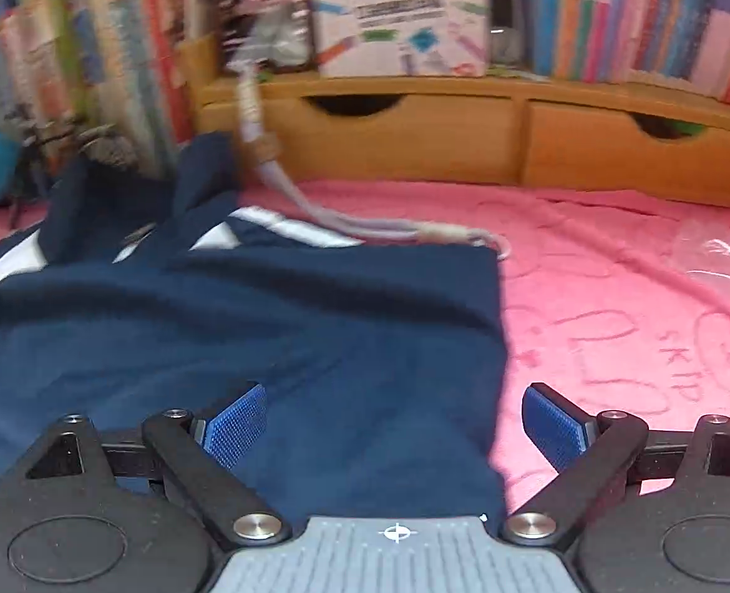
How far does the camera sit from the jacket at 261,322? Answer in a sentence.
The image puts the jacket at 261,322 at a depth of 22.5 cm.
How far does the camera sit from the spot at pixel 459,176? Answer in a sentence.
The image puts the spot at pixel 459,176 at a depth of 33.3 cm.
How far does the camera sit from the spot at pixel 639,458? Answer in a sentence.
The image puts the spot at pixel 639,458 at a depth of 7.5 cm.
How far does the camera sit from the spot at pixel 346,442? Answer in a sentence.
The image puts the spot at pixel 346,442 at a depth of 17.1 cm.
